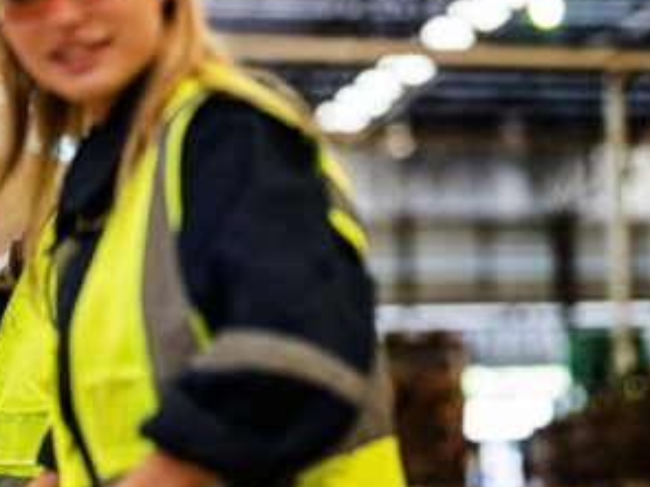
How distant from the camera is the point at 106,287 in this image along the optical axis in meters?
3.06

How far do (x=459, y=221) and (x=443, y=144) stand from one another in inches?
47.7

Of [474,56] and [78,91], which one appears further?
[474,56]

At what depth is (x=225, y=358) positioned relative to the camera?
9.10 ft

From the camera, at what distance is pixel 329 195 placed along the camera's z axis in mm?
2969

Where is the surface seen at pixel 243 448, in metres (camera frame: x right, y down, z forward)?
(-0.10, 0.25, 2.80)

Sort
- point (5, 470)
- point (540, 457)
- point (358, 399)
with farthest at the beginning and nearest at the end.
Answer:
point (540, 457)
point (5, 470)
point (358, 399)

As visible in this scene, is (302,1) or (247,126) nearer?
(247,126)

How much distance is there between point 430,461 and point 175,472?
51.1ft

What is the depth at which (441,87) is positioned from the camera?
30.9 m

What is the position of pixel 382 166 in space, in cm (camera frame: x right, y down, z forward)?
(82, -111, 3283)

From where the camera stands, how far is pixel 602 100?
1264 inches

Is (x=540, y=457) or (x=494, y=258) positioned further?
(x=494, y=258)

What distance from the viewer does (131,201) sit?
3049 mm

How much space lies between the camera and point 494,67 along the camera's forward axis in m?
22.7

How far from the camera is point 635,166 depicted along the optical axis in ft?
111

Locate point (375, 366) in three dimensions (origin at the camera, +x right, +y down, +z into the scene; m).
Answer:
(0.06, 0.16, 2.92)

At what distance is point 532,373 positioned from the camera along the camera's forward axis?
113ft

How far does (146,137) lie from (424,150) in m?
30.1

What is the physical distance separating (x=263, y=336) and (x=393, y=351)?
53.8ft

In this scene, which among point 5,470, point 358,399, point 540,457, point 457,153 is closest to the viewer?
point 358,399

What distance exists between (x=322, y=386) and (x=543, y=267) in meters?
31.0

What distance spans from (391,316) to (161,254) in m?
30.1
